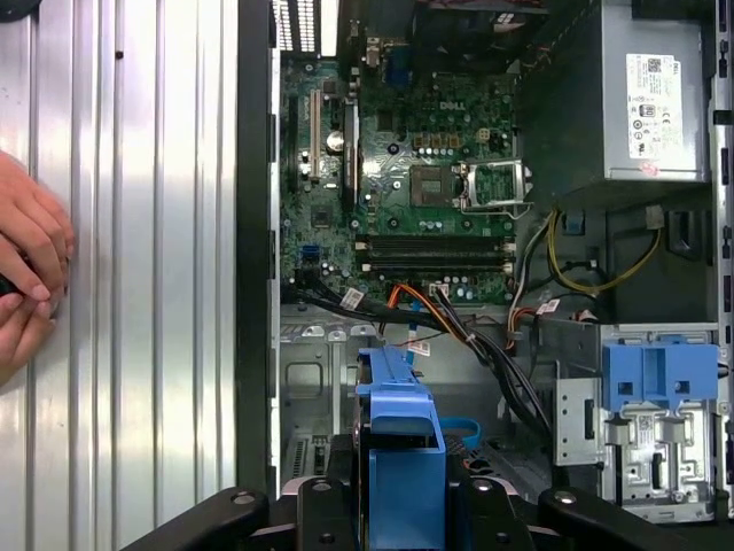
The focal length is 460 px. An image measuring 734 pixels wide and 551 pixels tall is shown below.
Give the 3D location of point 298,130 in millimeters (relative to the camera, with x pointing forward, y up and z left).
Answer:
(447, 150, 65)

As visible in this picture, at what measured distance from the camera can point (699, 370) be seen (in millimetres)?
318

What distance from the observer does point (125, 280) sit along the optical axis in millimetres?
451

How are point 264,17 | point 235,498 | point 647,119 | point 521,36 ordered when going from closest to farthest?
1. point 235,498
2. point 264,17
3. point 647,119
4. point 521,36

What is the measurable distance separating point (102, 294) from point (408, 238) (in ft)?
1.01

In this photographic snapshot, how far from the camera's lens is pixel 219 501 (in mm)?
105

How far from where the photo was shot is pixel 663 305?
1.297 ft

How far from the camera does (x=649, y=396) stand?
0.32m

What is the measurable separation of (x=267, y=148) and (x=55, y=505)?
16.33 inches

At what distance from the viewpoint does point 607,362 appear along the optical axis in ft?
1.04

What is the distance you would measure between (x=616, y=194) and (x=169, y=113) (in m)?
0.43

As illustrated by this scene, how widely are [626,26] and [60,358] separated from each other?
57.2 centimetres

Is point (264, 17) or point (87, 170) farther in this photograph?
point (87, 170)

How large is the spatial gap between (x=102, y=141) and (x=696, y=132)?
1.721 feet

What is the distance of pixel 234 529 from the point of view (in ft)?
0.32

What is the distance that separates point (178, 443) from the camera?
1.477ft

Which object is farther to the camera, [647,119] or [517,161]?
[517,161]

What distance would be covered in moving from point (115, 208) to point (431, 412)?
17.09 inches

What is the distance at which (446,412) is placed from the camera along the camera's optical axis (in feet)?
1.56

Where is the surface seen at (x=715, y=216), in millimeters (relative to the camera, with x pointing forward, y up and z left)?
(327, 48, -255)

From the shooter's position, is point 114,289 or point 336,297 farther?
point 114,289

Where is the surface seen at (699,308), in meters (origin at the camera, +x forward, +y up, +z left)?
(0.354, -0.020, -0.263)

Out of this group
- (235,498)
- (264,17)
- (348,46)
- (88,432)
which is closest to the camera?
(235,498)
